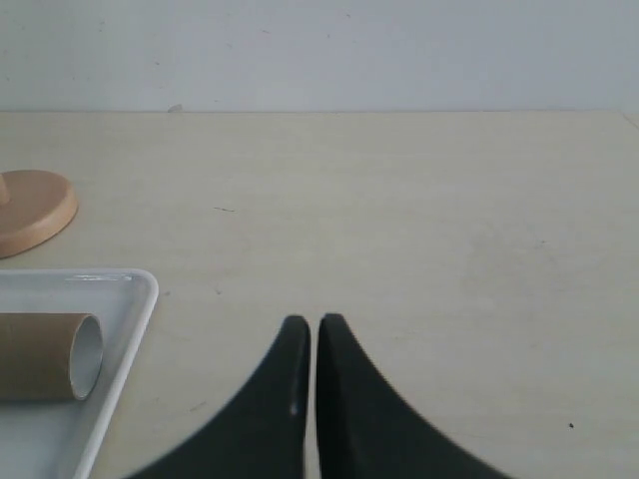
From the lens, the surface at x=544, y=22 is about 596 millimetres away.
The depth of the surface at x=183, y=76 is 652 millimetres.
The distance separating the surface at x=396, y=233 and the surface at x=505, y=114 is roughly 316 millimetres.
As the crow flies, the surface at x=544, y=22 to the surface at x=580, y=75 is 90 millimetres.
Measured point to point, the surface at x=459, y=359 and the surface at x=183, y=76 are 508 millimetres apart.
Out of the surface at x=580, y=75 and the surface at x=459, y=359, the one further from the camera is the surface at x=580, y=75.
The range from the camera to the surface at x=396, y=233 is 448 millimetres.
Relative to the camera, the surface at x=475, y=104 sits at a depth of 662 millimetres.
